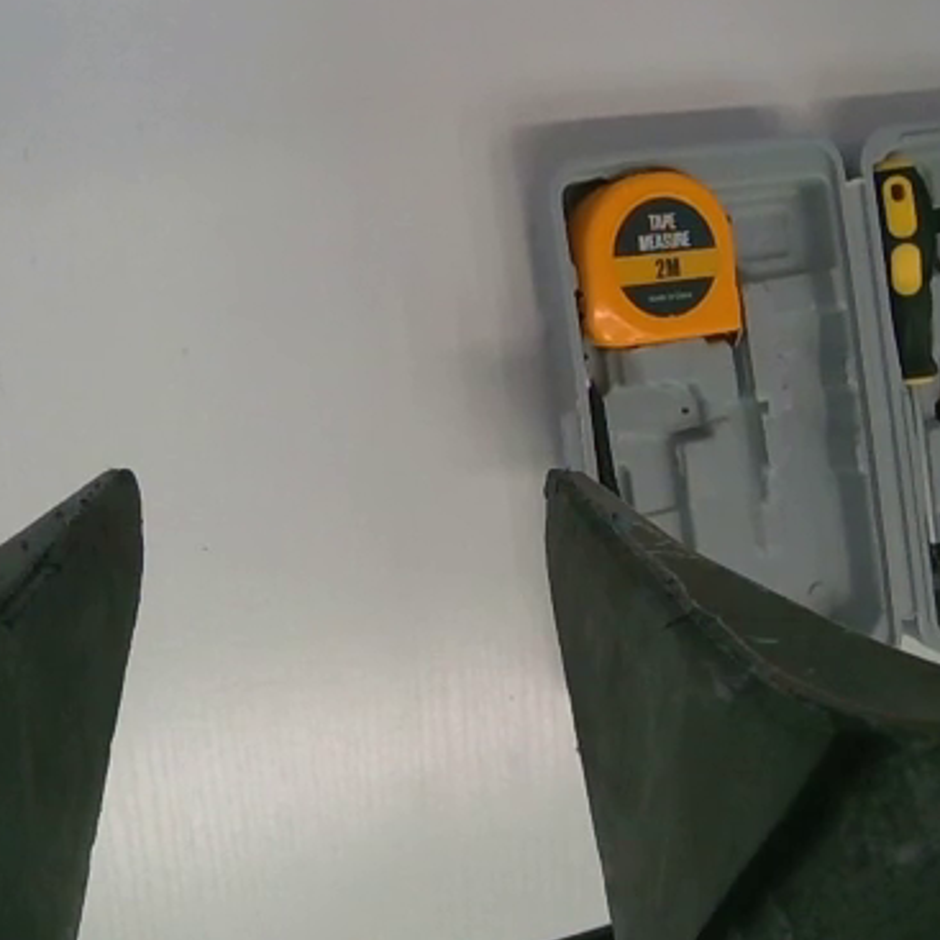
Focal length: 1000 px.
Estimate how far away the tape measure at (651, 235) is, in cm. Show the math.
Actual size ≈ 5.7 cm
Endpoints: (645, 173), (662, 341)
Apparent size = √((662 − 645)² + (341 − 173)²) = 169 px
Depth = focal length × actual size ÷ apparent size = 1000 × 5.7 ÷ 169 = 33.7 cm
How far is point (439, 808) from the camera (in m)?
0.343
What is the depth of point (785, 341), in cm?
36.6
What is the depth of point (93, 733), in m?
0.120
